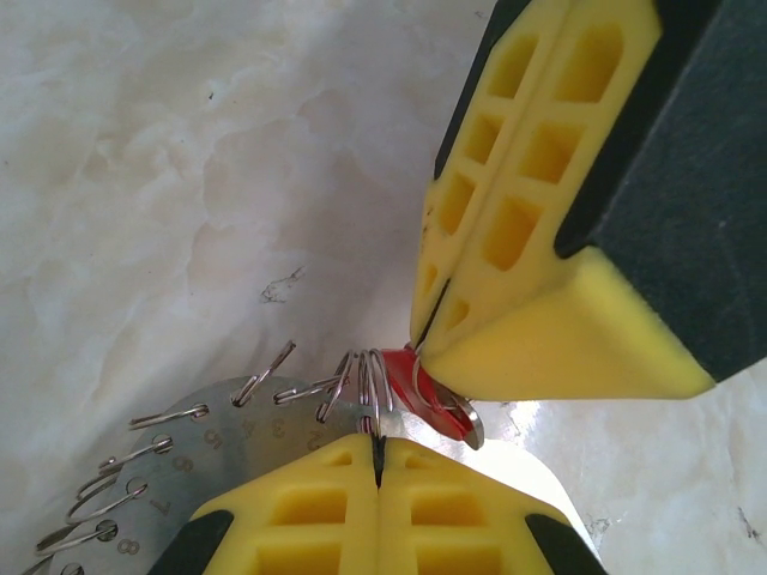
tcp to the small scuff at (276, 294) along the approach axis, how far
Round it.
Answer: I'd say 6 cm.
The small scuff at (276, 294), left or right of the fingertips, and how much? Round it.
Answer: 3 cm to the left or so.
